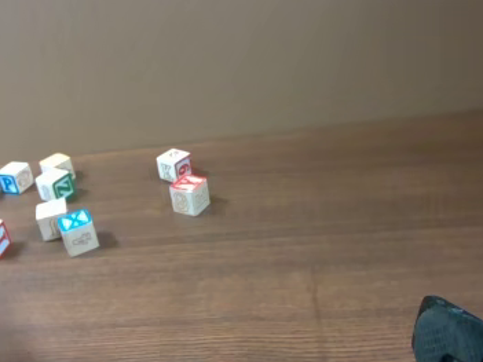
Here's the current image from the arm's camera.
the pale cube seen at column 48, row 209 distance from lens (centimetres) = 46.1
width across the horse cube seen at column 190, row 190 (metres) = 0.041
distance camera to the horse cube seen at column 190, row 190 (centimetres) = 45.8
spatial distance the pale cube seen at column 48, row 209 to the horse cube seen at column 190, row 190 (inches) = 5.8
